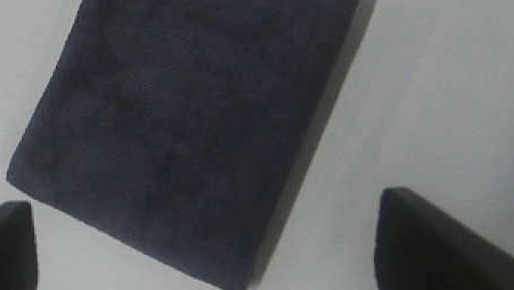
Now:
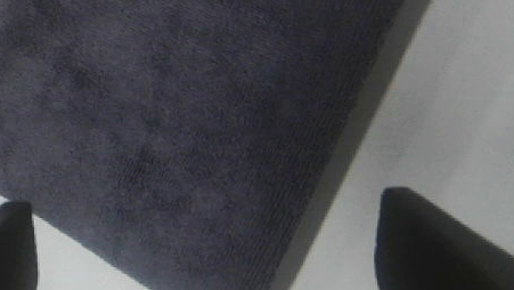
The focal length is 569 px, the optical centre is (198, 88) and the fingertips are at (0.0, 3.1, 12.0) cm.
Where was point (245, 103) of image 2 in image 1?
[245, 112]
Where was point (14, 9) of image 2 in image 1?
[79, 57]
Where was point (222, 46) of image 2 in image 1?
[230, 77]
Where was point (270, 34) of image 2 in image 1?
[262, 68]
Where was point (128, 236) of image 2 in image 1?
[154, 219]
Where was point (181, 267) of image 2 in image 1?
[197, 234]
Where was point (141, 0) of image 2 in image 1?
[175, 51]
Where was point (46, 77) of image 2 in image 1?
[97, 104]
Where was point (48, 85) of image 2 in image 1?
[98, 110]
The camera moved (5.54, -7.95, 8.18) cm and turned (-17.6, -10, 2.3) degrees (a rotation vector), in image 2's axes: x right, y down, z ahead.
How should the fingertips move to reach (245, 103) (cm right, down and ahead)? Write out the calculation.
Match in image 1: (245, 112)
Lens distortion: small
Without the rotation = (245, 112) rotated by (17.6, 10, -2.3) degrees = (349, -73)
Disparity in y = -73 - 103 = -176 px
Pixels from centre = -73 - 88 = -161 px
Depth = (focal length * move down - pixels from centre * move ahead) / disparity = (569 * (-7.95) - (-161) * 8.18) / (-176) = (-4523.55 - (-1316.98)) / (-176) = -3206.57 / (-176) = 18.2 cm
Right of the camera = (x - centre x) * depth / focal length = (245 - 198) * 18.2 / 569 = 1.5 cm
Down from the camera = (y - centre y) * depth / focal length = (103 - 88) * 18.2 / 569 = 0.5 cm
Offset = (right, down, depth) - fingertips = (1.5, 0.5, 18.2) - (0.0, 3.1, 12.0) = (1.5, -2.6, 6.2) cm
Between the fingers? no
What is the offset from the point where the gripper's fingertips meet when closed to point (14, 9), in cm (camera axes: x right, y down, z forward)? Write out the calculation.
Match in image 1: (79, 57)
Lens distortion: small
Without the rotation = (79, 57) rotated by (17.6, 10, -2.3) degrees = (172, -122)
Disparity in x = 172 - 14 = 158 px
Pixels from centre = 172 - 198 = -26 px
Depth = (focal length * move right - pixels from centre * move ahead) / disparity = (569 * 5.54 - (-26) * 8.18) / 158 = (3152.26 - (-212.68)) / 158 = 3364.94 / 158 = 21.3 cm
Right of the camera = (x - centre x) * depth / focal length = (14 - 198) * 21.3 / 569 = -6.9 cm
Down from the camera = (y - centre y) * depth / focal length = (9 - 88) * 21.3 / 569 = -3.0 cm
Offset = (right, down, depth) - fingertips = (-6.9, -3.0, 21.3) - (0.0, 3.1, 12.0) = (-6.9, -6.1, 9.3) cm
Between the fingers? no
